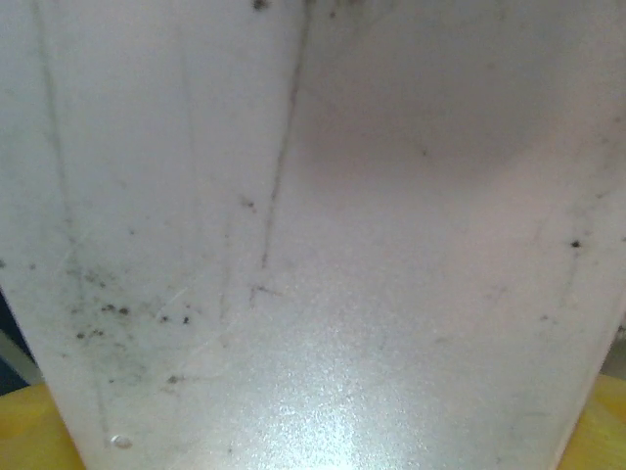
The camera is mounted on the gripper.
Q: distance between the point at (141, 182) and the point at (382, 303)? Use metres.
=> It comes to 0.031 m.
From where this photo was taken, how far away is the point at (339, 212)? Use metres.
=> About 0.041 m.
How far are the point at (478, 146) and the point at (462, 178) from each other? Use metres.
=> Around 0.003 m.
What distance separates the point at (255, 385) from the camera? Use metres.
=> About 0.054 m.
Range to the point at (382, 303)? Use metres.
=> 0.046 m from the camera.
